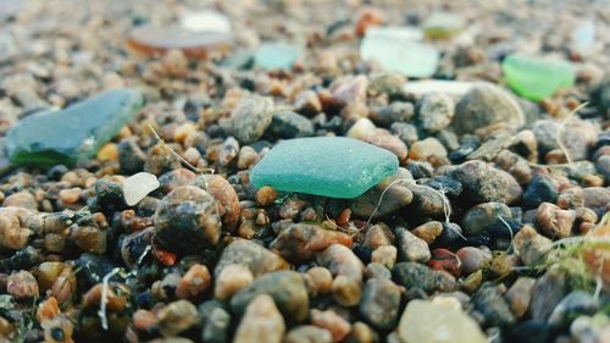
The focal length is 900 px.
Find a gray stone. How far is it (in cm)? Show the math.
Position in the image: (278, 292)
Endpoints: (234, 294), (308, 297)
Span in the image = sqrt((308 - 234)^2 + (297 - 294)^2) = 74 px
True span: about 1.0 cm
Depth = focal length * true span / span in the image = 900 * 1.0 / 74 = 12.2 cm
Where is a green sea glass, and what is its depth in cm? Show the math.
Position in the image: (325, 166)
Endpoints: (251, 170), (397, 165)
Span in the image = sqrt((397 - 251)^2 + (170 - 165)^2) = 146 px
True span: about 2.4 cm
Depth = focal length * true span / span in the image = 900 * 2.4 / 146 = 14.8 cm
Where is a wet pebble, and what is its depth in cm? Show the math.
Position in the image: (306, 241)
Endpoints: (270, 245), (350, 237)
Span in the image = sqrt((350 - 270)^2 + (245 - 237)^2) = 80 px
True span: about 1.3 cm
Depth = focal length * true span / span in the image = 900 * 1.3 / 80 = 14.6 cm
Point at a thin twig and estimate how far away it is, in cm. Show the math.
Position in the image: (177, 154)
Endpoints: (149, 127), (212, 172)
Span in the image = sqrt((212 - 149)^2 + (172 - 127)^2) = 77 px
True span: about 1.5 cm
Depth = focal length * true span / span in the image = 900 * 1.5 / 77 = 17.5 cm
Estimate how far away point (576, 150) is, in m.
0.174
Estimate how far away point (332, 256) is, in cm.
13.8
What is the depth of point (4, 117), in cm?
20.2
